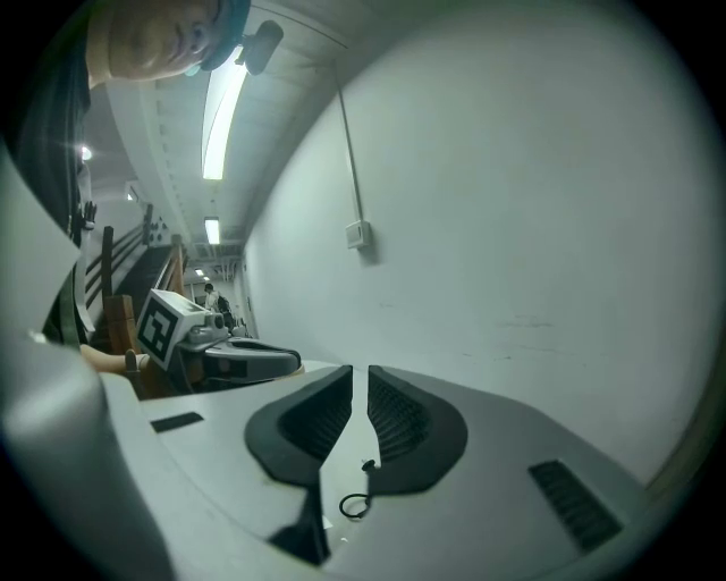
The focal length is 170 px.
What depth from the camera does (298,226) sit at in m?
1.047

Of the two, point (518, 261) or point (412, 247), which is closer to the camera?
point (518, 261)

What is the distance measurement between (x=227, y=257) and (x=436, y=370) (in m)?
4.963

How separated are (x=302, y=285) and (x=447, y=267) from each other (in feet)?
3.017

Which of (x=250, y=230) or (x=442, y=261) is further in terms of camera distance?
(x=250, y=230)

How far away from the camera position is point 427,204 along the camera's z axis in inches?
17.54

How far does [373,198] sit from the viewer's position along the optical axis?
58.2 centimetres

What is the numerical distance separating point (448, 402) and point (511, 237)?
1.368 ft

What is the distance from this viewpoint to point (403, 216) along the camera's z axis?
0.508 metres

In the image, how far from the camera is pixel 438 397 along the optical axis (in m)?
0.066

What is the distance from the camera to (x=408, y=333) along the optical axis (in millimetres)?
544

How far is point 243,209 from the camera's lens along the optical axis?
92.22 inches

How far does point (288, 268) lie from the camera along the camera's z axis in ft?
4.105

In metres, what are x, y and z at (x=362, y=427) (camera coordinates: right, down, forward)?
(-0.004, 0.410, 0.418)

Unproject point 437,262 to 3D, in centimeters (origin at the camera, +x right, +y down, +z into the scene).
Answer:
(20.4, -6.7, 45.1)

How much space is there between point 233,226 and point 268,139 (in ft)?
7.183

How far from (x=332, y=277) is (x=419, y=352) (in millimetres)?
516

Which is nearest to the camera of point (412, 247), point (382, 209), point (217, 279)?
point (412, 247)

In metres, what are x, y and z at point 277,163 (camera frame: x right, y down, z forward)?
(-0.825, -1.176, 1.326)

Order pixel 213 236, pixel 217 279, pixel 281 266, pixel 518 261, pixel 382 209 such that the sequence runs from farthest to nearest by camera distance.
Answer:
1. pixel 217 279
2. pixel 213 236
3. pixel 281 266
4. pixel 382 209
5. pixel 518 261

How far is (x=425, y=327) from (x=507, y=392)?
0.293 metres

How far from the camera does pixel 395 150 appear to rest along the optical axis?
0.483 metres
